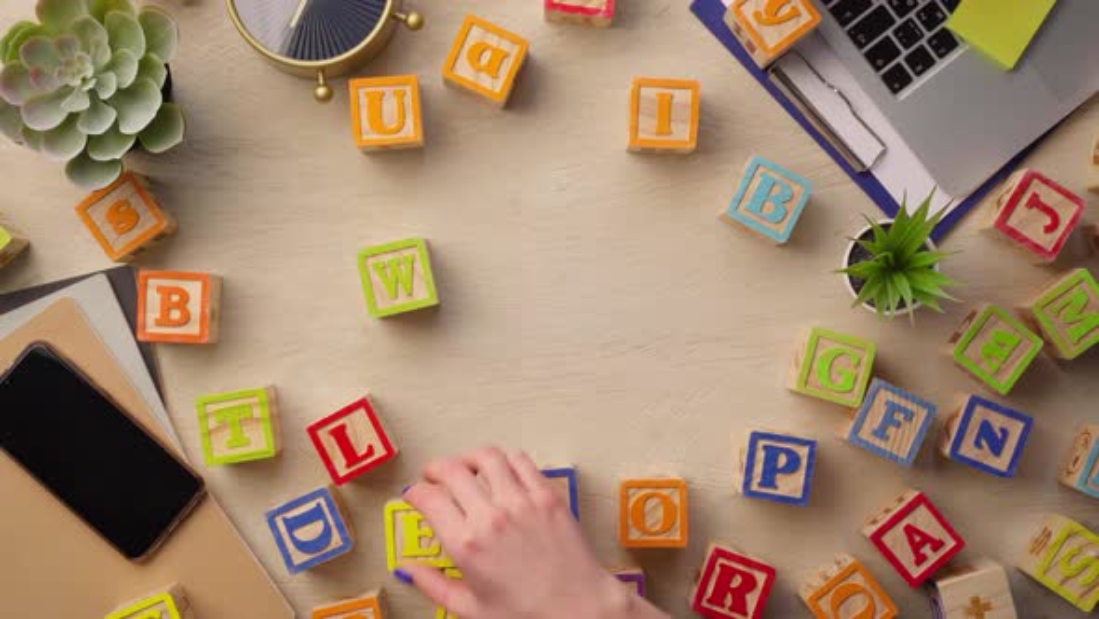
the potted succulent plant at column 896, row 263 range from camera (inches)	29.5
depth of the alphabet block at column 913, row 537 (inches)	30.7
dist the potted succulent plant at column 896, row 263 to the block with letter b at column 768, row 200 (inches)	3.5
